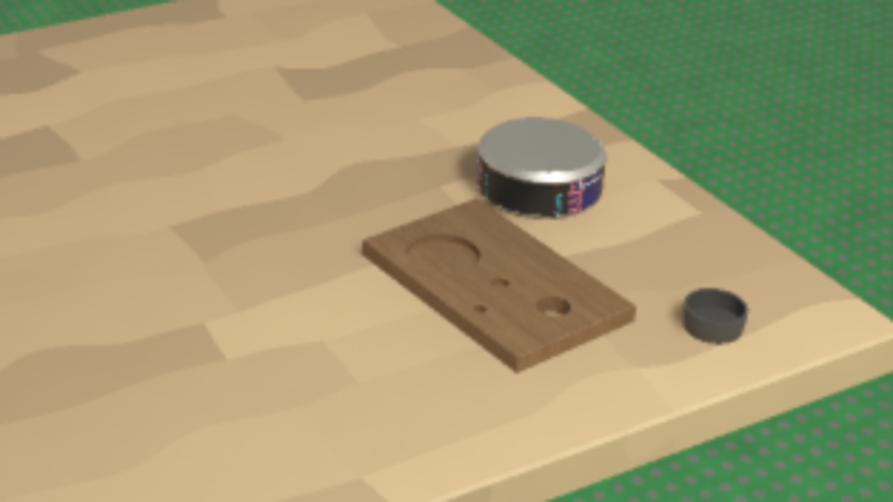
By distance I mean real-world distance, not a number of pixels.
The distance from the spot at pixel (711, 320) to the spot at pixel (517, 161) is 18.2 cm.
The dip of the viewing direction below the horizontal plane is 32°.
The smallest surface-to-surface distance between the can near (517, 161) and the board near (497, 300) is 1.2 cm.
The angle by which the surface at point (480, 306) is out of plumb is 88°.
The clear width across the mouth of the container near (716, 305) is 3.3 cm.
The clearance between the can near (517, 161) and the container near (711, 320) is 11.9 cm.
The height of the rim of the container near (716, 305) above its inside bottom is 1.2 cm.
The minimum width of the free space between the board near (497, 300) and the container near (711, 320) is 2.7 cm.
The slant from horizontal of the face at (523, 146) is 0°.
